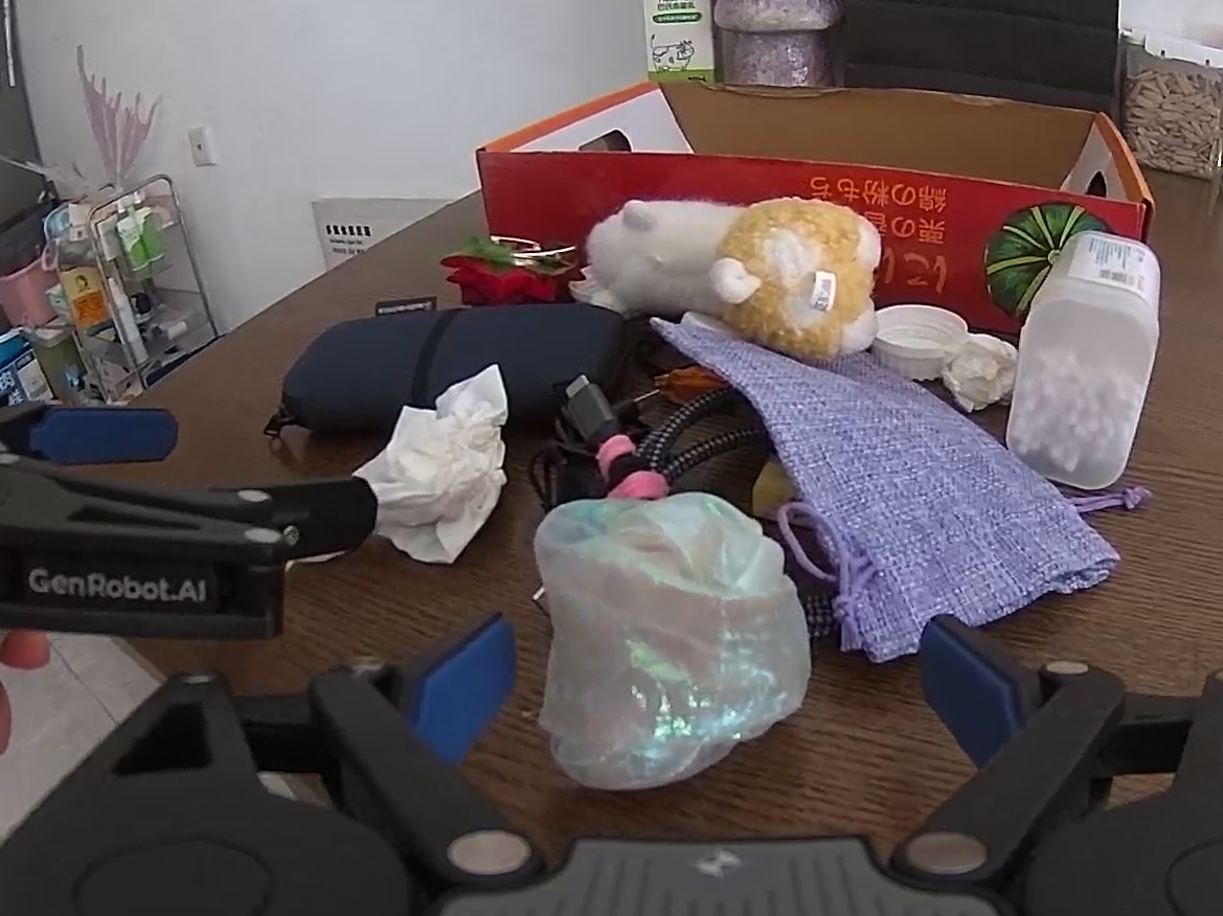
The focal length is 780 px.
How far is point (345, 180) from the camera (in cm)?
119.5
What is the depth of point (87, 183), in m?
1.596
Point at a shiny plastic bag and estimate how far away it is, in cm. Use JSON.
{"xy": [681, 655], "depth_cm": 14.1}
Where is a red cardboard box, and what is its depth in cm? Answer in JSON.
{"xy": [972, 187], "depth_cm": 30.4}
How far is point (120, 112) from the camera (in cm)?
137.6
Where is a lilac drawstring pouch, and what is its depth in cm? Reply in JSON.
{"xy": [937, 523], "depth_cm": 20.3}
